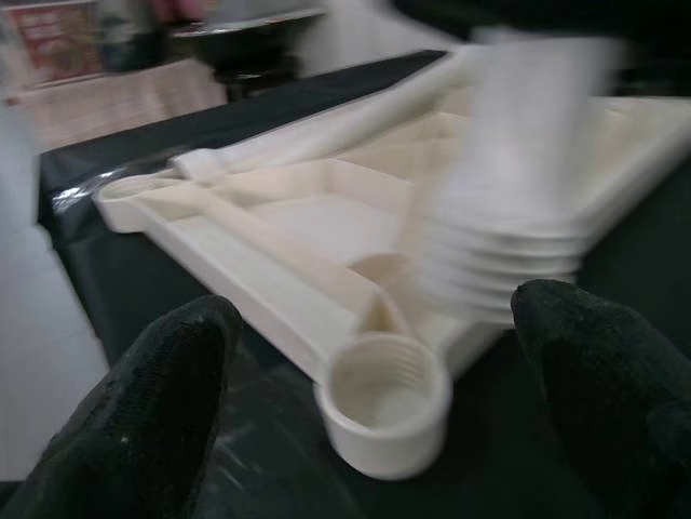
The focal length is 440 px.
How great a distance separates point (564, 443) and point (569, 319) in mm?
24

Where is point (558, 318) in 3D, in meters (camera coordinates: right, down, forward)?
(0.039, 0.010, 0.081)

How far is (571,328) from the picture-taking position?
77mm

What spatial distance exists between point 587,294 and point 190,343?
0.07m

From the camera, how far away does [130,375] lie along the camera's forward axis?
0.220 feet

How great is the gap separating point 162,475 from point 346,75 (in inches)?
36.42

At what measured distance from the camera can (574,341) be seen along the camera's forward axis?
0.245 feet

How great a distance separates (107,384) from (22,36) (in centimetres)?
129.8

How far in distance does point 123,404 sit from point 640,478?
0.245 ft

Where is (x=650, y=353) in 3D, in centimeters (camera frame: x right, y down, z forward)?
(4.6, 1.4, 6.7)

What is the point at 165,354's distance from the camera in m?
0.07

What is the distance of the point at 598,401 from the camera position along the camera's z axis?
0.07m

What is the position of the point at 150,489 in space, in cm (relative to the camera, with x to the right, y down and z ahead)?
(-2.8, 3.2, 6.2)

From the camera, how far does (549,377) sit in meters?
0.09

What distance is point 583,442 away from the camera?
76mm

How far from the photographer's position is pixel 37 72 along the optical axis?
1.04 metres

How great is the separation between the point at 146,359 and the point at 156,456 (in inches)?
0.59

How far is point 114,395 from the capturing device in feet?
0.21
